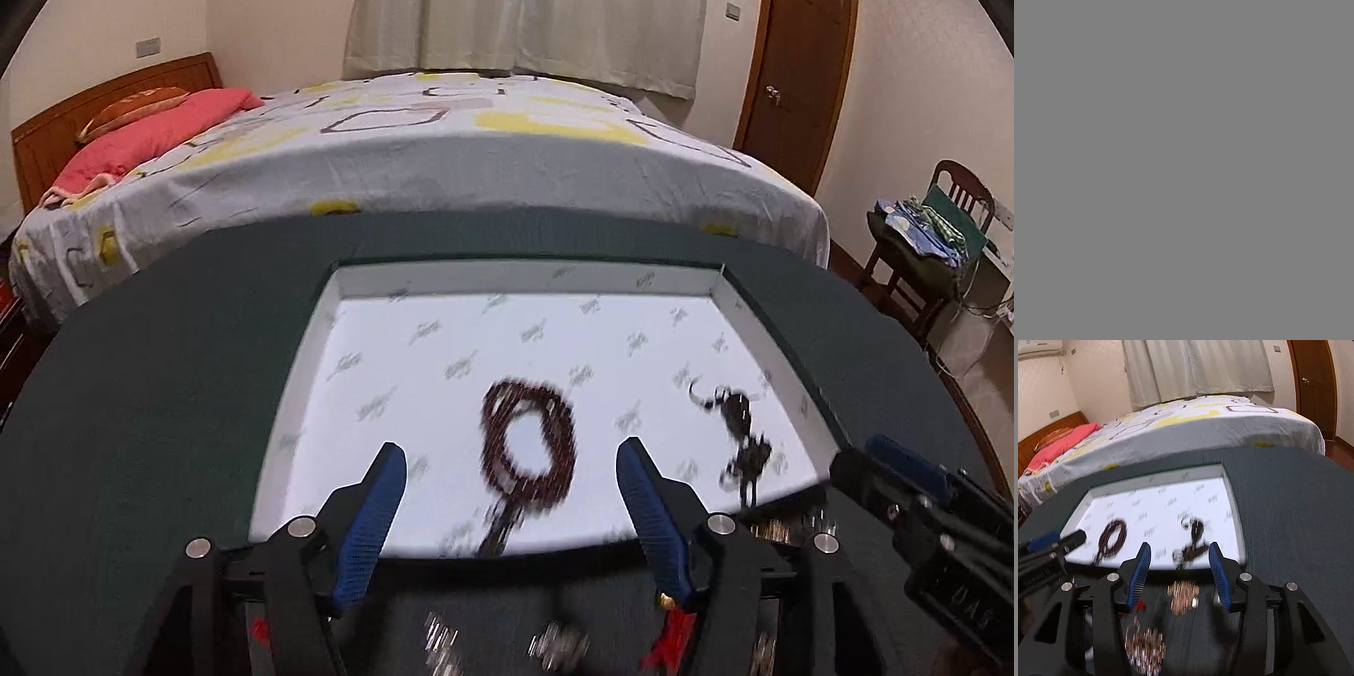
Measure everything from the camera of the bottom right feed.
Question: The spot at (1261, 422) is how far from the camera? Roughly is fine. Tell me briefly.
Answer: 0.43 meters, roughly.

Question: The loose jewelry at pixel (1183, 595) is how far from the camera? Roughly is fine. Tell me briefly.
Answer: 0.16 meters, roughly.

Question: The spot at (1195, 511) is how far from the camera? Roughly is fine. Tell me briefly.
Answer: 0.26 meters, roughly.

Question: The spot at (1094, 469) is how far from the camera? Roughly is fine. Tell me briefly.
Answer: 0.61 meters, roughly.

